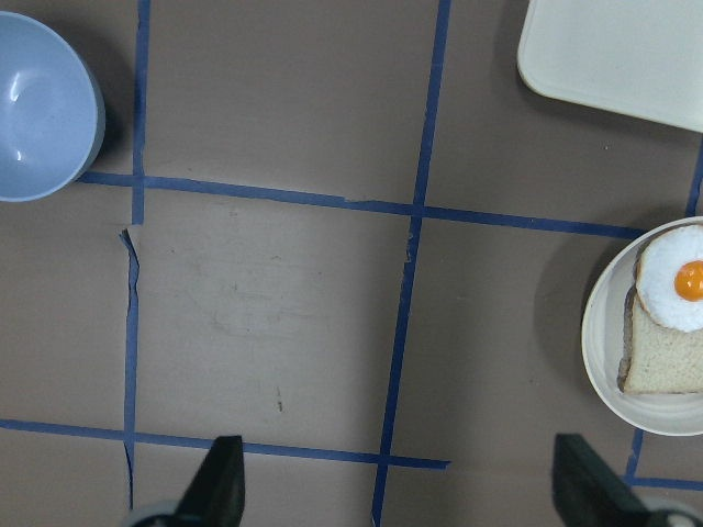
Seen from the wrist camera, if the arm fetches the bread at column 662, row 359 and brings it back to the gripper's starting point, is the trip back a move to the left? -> Yes.
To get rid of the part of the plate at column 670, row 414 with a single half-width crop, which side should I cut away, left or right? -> Right.
